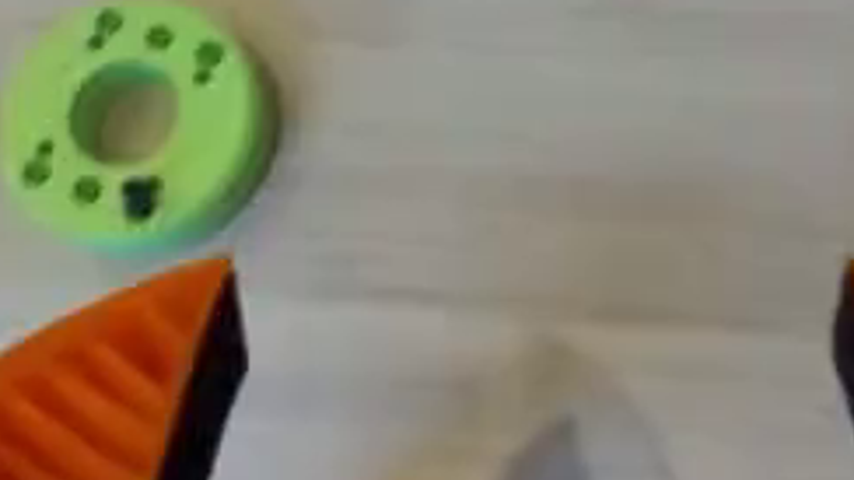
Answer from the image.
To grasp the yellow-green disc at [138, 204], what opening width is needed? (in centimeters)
9.3 centimeters
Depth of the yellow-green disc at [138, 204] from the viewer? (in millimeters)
Looks like 406 millimeters.
